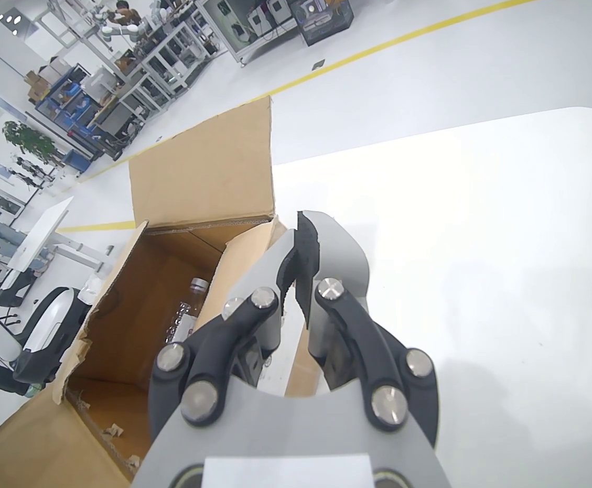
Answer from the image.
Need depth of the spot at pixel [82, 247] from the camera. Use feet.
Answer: 5.7 ft
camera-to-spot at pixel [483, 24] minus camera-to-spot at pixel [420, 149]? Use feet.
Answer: 3.0 ft
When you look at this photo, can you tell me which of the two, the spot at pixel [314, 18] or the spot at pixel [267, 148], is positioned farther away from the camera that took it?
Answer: The spot at pixel [314, 18]
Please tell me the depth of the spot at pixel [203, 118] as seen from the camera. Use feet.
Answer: 9.9 ft
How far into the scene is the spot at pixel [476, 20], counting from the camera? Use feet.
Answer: 4.4 ft
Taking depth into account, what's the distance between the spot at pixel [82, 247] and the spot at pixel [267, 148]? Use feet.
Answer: 6.9 ft
